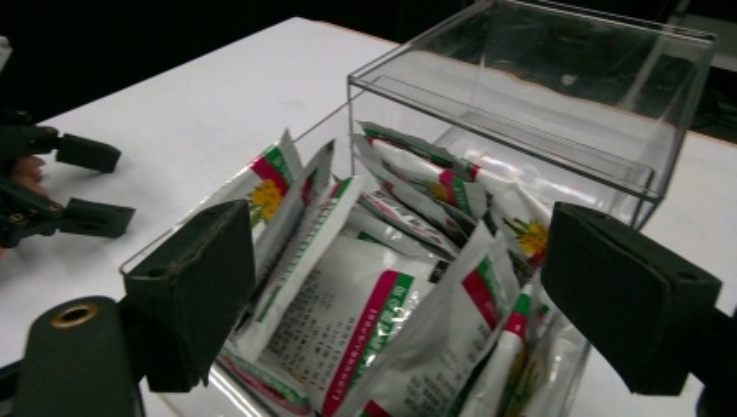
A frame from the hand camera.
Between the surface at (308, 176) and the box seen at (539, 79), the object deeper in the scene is the box seen at (539, 79).
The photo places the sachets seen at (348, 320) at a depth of 14.5cm.
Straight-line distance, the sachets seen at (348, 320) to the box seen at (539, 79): 27.9cm.
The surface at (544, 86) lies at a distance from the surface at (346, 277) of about 26.6cm.
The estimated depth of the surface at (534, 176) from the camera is 17.1cm.
